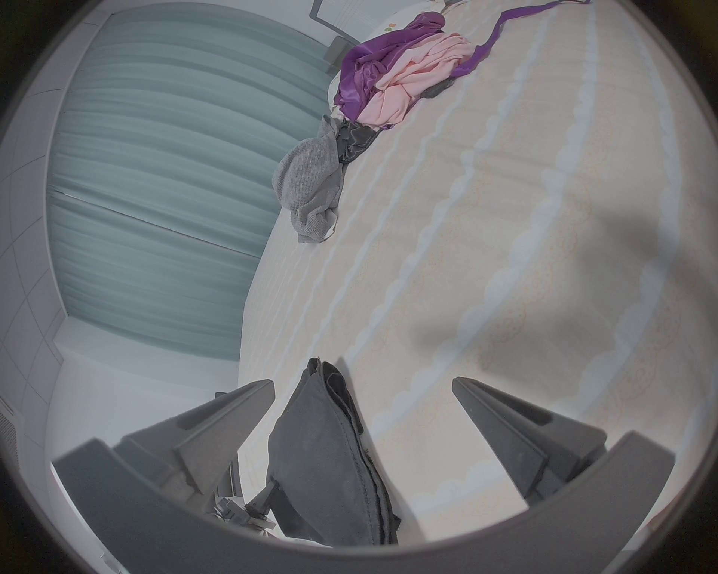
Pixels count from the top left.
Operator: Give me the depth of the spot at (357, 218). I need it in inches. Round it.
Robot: 11
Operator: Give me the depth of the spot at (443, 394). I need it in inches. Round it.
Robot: 5
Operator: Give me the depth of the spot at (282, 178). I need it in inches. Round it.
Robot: 14
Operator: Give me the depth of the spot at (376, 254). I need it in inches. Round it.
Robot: 8
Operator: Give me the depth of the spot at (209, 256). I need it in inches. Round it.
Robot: 55
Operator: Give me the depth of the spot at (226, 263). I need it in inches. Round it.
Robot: 59
